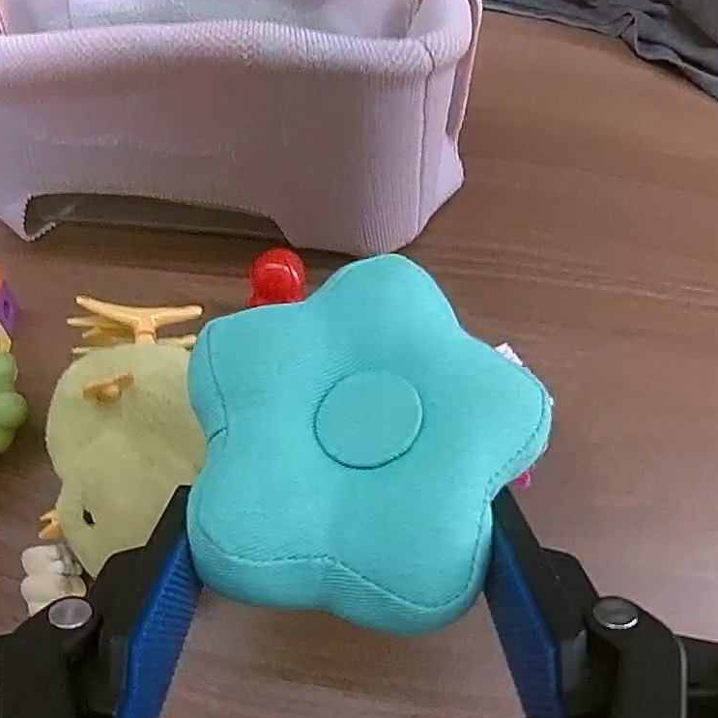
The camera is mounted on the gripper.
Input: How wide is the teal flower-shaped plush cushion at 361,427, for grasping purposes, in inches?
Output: 2.6 in
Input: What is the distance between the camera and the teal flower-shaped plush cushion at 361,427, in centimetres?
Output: 11.0 cm
